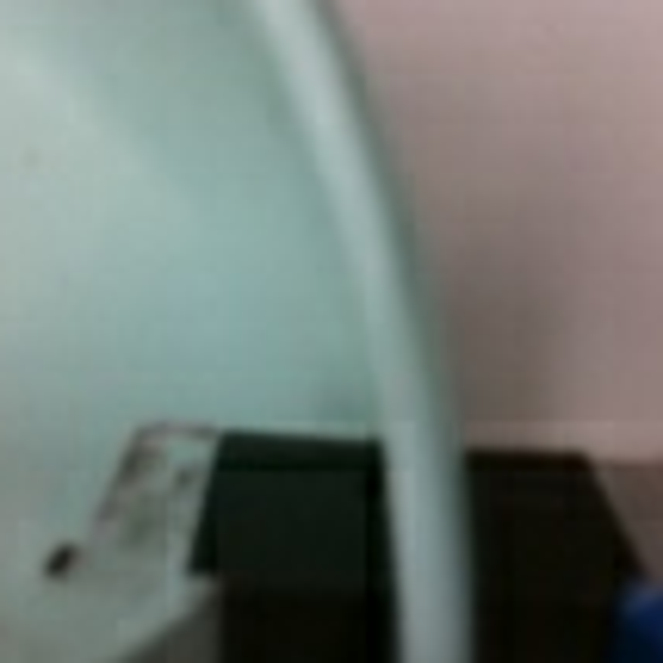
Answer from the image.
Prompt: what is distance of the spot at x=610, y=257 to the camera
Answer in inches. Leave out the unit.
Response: 8.1

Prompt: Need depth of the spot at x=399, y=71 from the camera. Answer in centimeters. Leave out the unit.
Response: 21.4

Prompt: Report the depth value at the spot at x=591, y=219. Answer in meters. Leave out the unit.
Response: 0.205

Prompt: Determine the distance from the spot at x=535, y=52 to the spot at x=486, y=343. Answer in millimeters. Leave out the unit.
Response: 65

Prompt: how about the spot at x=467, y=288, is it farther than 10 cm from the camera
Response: Yes

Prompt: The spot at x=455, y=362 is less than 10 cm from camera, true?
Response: No

